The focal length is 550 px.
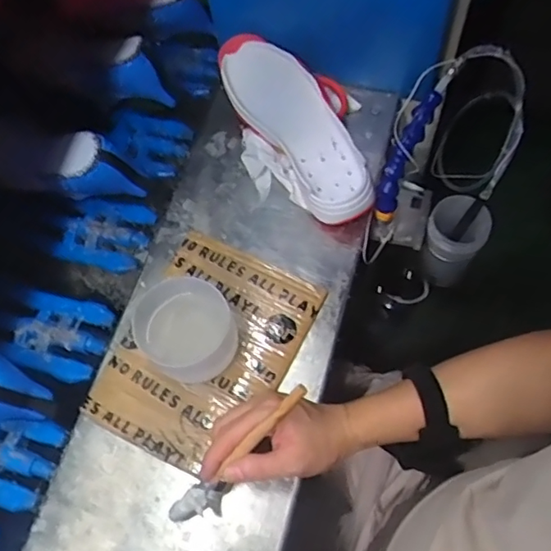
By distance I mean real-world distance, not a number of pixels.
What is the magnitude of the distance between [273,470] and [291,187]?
0.336 m

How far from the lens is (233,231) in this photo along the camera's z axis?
66.5cm

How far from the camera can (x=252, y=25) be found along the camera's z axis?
858 mm

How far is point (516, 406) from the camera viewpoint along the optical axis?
1.602ft

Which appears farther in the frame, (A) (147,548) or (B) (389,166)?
(B) (389,166)

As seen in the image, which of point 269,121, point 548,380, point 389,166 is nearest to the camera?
point 548,380

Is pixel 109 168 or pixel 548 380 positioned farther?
pixel 109 168

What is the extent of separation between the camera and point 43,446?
61.9 centimetres

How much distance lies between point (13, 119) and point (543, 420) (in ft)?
2.467

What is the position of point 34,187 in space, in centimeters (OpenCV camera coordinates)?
(-30.8, -11.3, 70.4)

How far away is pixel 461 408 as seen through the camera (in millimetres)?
500

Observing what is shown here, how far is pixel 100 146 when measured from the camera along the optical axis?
2.148 feet

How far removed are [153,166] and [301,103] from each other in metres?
0.235

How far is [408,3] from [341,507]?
0.653m

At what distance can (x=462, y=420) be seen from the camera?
1.647ft

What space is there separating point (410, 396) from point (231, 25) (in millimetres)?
658

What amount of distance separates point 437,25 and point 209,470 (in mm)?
737

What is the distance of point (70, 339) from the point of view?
653 millimetres

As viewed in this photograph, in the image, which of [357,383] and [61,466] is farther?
[357,383]

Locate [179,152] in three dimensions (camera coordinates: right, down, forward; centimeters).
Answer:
(-13.5, -17.3, 77.7)

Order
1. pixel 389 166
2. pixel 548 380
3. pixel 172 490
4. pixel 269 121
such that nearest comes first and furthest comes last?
pixel 548 380, pixel 172 490, pixel 389 166, pixel 269 121

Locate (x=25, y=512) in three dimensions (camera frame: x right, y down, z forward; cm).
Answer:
(-26.6, 25.3, 58.7)

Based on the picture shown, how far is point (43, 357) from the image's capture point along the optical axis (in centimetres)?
65.4
